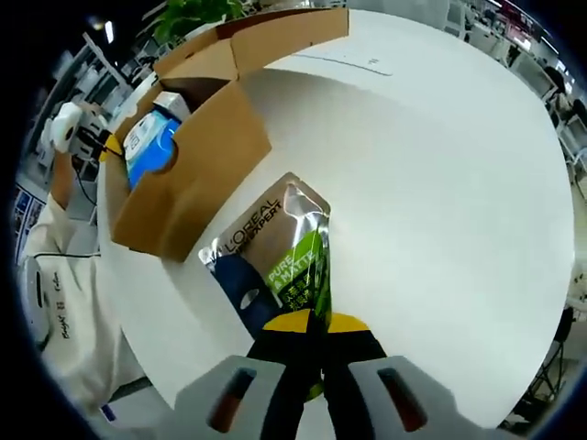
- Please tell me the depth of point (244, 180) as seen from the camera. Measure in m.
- Approximately 0.182 m.
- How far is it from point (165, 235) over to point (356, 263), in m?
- Approximately 0.161 m.
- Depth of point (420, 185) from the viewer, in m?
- Approximately 0.150 m.
